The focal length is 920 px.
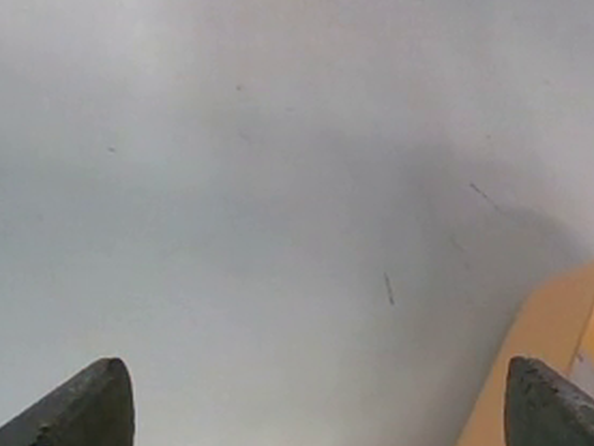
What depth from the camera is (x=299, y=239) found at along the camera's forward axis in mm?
285

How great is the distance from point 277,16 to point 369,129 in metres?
0.05

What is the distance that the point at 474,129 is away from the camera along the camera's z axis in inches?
13.92

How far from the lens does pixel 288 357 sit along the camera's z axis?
0.880 ft

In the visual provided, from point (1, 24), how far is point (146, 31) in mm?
44

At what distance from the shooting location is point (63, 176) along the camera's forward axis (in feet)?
0.81

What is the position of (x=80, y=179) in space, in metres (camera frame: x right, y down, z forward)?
(-0.058, -0.011, 0.249)

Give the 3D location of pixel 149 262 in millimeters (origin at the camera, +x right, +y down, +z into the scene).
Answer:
(-40, 11, 252)

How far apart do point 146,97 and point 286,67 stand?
56mm

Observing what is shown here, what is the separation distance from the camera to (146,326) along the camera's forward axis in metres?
0.24

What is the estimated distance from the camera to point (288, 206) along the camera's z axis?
28.7cm

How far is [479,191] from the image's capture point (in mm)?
343

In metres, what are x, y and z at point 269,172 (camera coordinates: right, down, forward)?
(-0.009, -0.015, 0.287)

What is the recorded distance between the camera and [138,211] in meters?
0.26

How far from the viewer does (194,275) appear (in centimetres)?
25.9
